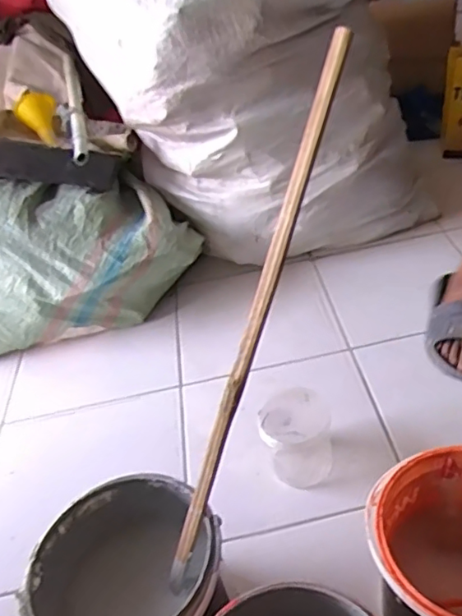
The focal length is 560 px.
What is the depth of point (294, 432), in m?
0.730
